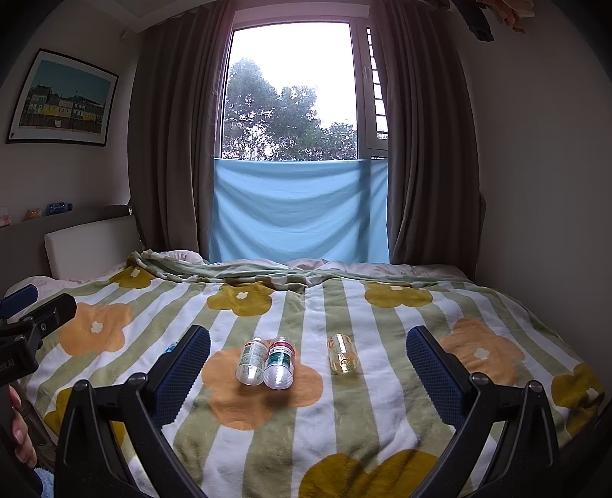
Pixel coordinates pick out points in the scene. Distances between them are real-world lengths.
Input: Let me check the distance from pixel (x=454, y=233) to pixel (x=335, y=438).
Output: Estimated: 1.255 meters.
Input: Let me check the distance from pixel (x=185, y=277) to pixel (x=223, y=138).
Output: Estimated: 0.910 meters.
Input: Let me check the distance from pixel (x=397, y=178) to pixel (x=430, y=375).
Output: Estimated: 1.233 meters.
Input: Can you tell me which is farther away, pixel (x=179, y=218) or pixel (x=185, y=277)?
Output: Pixel (x=179, y=218) is more distant.
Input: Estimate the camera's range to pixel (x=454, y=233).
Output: Its depth is about 1.156 meters.
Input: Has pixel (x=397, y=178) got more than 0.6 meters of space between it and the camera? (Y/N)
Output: Y
